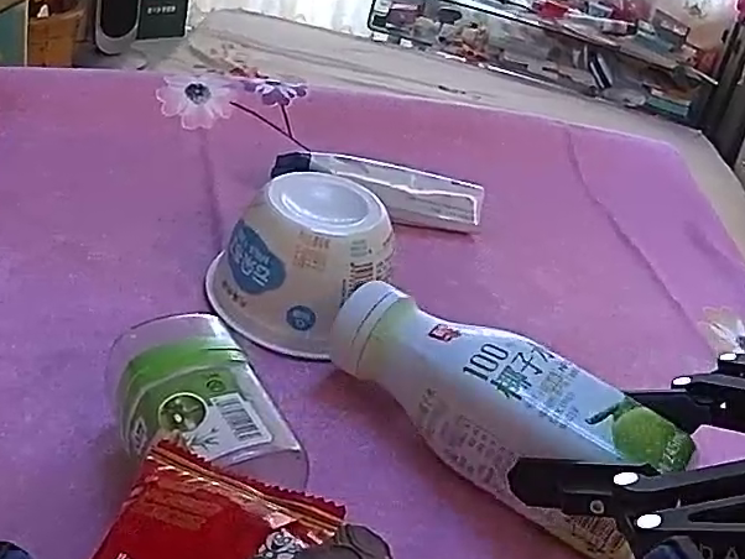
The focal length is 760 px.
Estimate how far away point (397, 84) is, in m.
2.11
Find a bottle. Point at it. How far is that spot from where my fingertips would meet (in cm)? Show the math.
Where the fingertips would meet: at (327, 546), depth ≈ 13.1 cm
Bottle: at (462, 386), depth ≈ 27.0 cm
Forward = object depth - fingertip depth = 27.0 - 13.1 = 13.9 cm
Right of the fingertips ≈ 4.8 cm
Down from the fingertips ≈ -2.1 cm
Distance = sqrt(forward^2 + right^2 + down^2) = sqrt(13.9^2 + 4.8^2 + (-2.1)^2) = 14.9 cm
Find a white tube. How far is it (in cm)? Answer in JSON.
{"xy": [412, 188], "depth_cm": 42.6}
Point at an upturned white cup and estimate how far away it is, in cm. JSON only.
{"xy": [307, 262], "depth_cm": 31.6}
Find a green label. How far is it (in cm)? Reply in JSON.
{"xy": [202, 398], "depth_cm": 23.7}
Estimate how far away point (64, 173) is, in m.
0.41
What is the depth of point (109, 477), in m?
0.27
